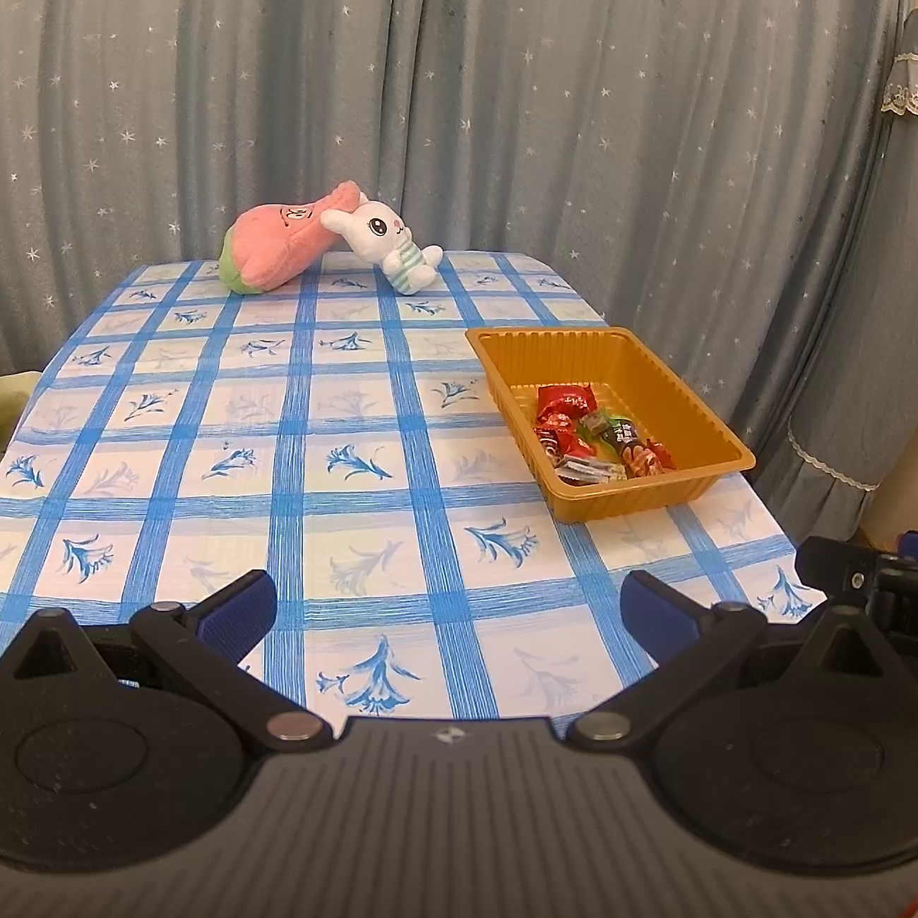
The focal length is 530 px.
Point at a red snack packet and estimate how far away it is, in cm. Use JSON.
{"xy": [570, 400], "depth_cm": 53.8}
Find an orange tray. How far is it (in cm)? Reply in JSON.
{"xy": [633, 383], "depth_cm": 58.4}
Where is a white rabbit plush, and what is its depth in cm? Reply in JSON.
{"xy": [378, 237], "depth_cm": 70.0}
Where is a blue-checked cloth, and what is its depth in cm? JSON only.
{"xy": [316, 431], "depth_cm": 50.8}
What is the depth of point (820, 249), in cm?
108.9
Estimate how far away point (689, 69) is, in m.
0.840
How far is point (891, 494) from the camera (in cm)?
120.7
